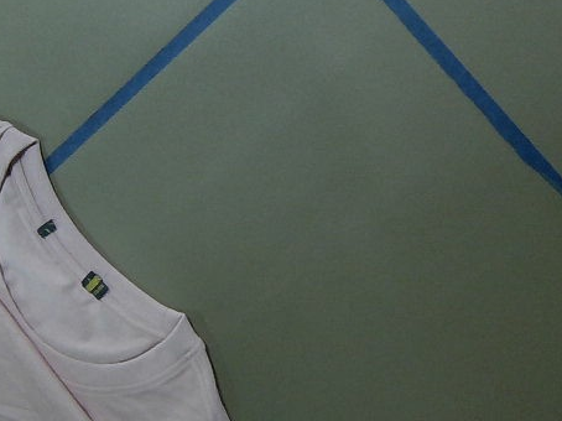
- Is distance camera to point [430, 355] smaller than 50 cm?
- Yes.
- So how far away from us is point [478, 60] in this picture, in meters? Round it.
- Approximately 0.33 m.
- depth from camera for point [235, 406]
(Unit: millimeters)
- Approximately 372 mm.
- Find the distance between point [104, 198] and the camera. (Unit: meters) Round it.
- Approximately 0.37 m.
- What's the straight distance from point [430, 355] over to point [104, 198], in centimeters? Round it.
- Approximately 23 cm.
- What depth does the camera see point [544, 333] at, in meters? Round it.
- Approximately 0.35 m.
